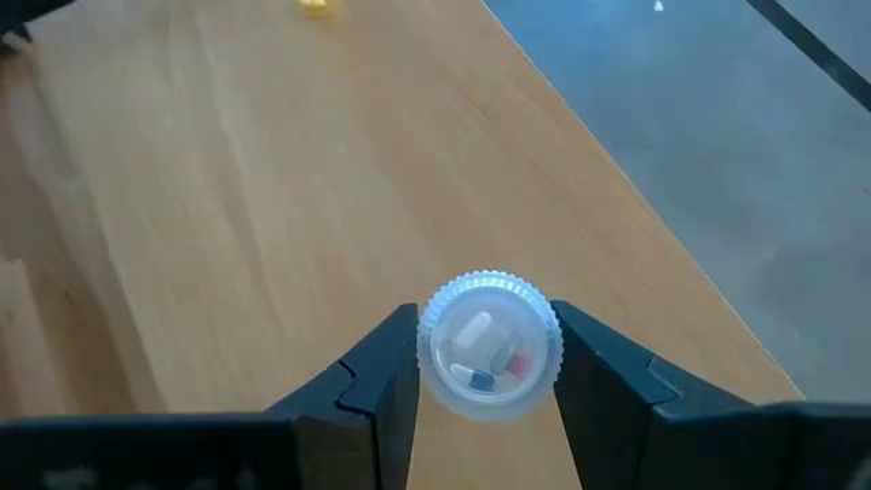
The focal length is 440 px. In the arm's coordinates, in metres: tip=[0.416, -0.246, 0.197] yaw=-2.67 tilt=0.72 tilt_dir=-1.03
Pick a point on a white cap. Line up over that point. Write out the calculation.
White cap: pixel (487, 328)
Spot straight below the gripper: (487, 320)
Gap right in the picture ≈ 0.000 m
Gap up in the picture ≈ -0.004 m
Picture right, in the arm's axes = (cos(yaw), sin(yaw)) = (cos(-2.67), sin(-2.67)) = (-0.891, -0.454)
Picture up, in the arm's axes = (-sin(yaw), cos(yaw)) = (0.454, -0.891)
Move = gap right * picture right + gap up * picture up = 0.000 * (-0.891, -0.454) + (-0.004) * (0.454, -0.891) = (-0.002, 0.004) m
Target = tip + move = (0.416, -0.246) + (-0.002, 0.004) = (0.414, -0.242) m
Length of the move = sqrt((-0.002)^2 + 0.004^2) = 0.004 m
Lined up before the move (within 0.02 m)? 0.004 < 0.02, so yes
